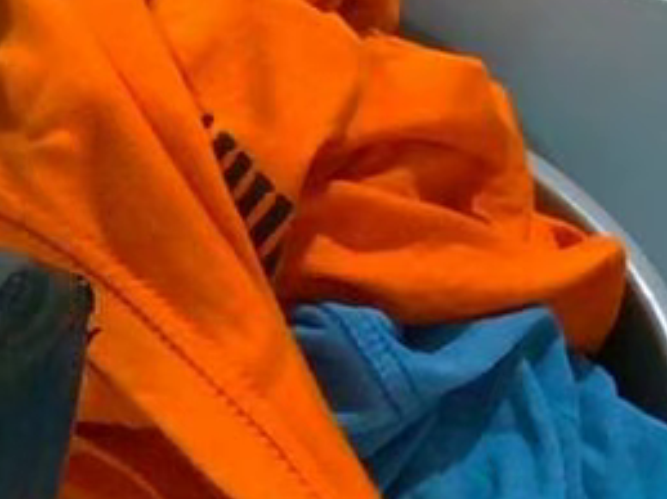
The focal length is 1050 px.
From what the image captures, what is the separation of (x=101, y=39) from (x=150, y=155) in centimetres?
3.5

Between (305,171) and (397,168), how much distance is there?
3.9 centimetres

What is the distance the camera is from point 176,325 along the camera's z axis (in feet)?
0.767

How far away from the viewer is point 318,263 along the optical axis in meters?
0.277

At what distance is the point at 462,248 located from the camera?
29.6 centimetres

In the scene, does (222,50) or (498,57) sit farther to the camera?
(498,57)

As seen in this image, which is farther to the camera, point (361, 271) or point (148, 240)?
point (361, 271)

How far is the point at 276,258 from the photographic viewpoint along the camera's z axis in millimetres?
270

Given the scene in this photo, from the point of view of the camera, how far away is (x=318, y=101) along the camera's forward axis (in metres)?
0.271

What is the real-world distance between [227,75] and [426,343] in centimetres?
9.0

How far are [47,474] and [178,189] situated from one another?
150 mm

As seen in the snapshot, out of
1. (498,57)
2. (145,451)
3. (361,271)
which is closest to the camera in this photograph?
(145,451)

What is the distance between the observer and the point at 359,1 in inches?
12.47

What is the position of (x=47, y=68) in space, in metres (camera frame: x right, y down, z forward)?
(-0.067, -0.043, 0.249)

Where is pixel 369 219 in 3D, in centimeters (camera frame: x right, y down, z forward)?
(1.0, -0.8, 28.1)

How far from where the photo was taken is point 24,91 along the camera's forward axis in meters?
0.250

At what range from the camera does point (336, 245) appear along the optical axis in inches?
11.07

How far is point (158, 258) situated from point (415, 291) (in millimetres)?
78

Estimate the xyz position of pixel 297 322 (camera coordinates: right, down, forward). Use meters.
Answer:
(-0.009, 0.019, 0.273)

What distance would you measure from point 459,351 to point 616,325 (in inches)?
4.65

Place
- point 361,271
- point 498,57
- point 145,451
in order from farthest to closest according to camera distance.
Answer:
point 498,57 → point 361,271 → point 145,451

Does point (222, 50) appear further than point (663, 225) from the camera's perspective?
No

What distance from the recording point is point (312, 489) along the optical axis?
22.1 centimetres
